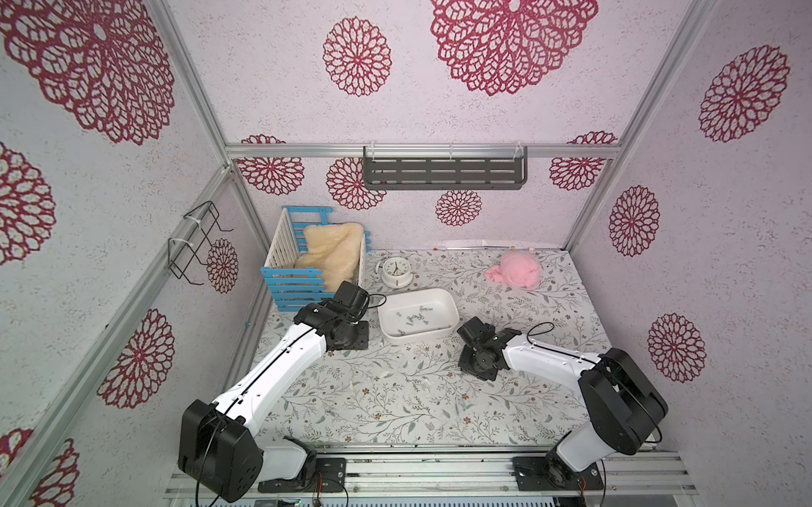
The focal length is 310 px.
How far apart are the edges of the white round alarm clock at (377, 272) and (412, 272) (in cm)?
12.4
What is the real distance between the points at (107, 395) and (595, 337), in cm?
123.5
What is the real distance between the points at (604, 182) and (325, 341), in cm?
100.6
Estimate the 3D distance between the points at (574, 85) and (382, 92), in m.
0.510
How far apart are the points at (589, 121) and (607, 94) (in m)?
0.074
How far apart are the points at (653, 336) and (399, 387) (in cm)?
71.6
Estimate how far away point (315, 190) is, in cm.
107.6
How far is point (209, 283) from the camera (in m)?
0.912
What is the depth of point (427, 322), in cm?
103.4
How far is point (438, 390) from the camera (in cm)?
89.2
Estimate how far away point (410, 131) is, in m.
0.933
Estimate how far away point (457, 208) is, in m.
1.158
